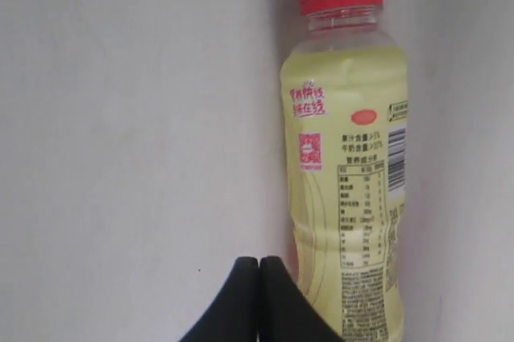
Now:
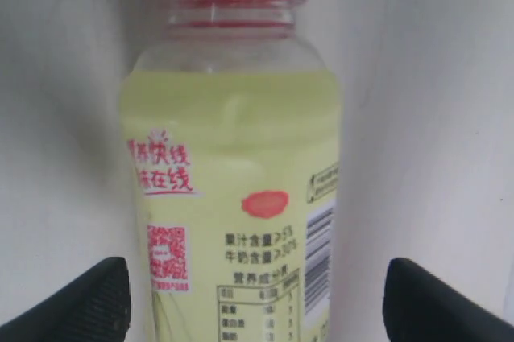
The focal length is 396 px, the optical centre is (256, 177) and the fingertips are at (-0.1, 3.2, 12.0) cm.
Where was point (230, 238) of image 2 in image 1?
[345, 137]
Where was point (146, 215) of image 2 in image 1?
[299, 128]
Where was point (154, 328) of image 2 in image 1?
[301, 194]
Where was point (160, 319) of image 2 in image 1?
[306, 188]
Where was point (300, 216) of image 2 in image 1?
[383, 126]
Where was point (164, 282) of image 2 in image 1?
[308, 165]
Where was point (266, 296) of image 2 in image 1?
[365, 170]
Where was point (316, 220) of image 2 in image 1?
[394, 133]
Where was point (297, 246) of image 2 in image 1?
[382, 146]
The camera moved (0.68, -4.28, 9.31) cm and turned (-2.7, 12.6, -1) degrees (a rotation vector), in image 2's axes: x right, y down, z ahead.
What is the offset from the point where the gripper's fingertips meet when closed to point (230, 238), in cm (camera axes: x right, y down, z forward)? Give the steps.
Match in image 1: (345, 137)
Lens distortion: small
With the camera's turn undone = (345, 137) rotated by (2.7, -12.6, 1) degrees = (258, 120)
Shift in y = 120 − 238 = -118 px
Pixels from centre = 120 − 177 = -57 px
Depth = (focal length × move down − pixels from centre × move ahead) ÷ shift = (396 × (-4.28) − (-57) × 9.31) ÷ (-118) = (-1694.88 − (-530.67)) ÷ (-118) = -1164.21 ÷ (-118) = 9.9 cm
Right of the camera = (x − centre x) × depth ÷ focal length = (230 − 256) × 9.9 ÷ 396 = -0.7 cm
Down from the camera = (y − centre y) × depth ÷ focal length = (238 − 177) × 9.9 ÷ 396 = 1.5 cm
Offset = (right, down, depth) − fingertips = (-0.7, 1.5, 9.9) − (-0.1, 3.2, 12.0) = (-0.6, -1.7, -2.1) cm
Would closing now pinch that exact spot? no
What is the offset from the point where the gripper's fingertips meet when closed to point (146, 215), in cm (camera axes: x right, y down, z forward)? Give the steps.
Match in image 1: (299, 128)
Lens distortion: small
With the camera's turn undone = (299, 128) rotated by (2.7, -12.6, 1) degrees = (213, 109)
Shift in y = 109 − 215 = -106 px
Pixels from centre = 109 − 177 = -68 px
Depth = (focal length × move down − pixels from centre × move ahead) ÷ shift = (396 × (-4.28) − (-68) × 9.31) ÷ (-106) = (-1694.88 − (-633.08)) ÷ (-106) = -1061.8 ÷ (-106) = 10.0 cm
Right of the camera = (x − centre x) × depth ÷ focal length = (146 − 256) × 10.0 ÷ 396 = -2.8 cm
Down from the camera = (y − centre y) × depth ÷ focal length = (215 − 177) × 10.0 ÷ 396 = 1.0 cm
Offset = (right, down, depth) − fingertips = (-2.8, 1.0, 10.0) − (-0.1, 3.2, 12.0) = (-2.7, -2.2, -2.0) cm
Would closing now pinch that exact spot? no
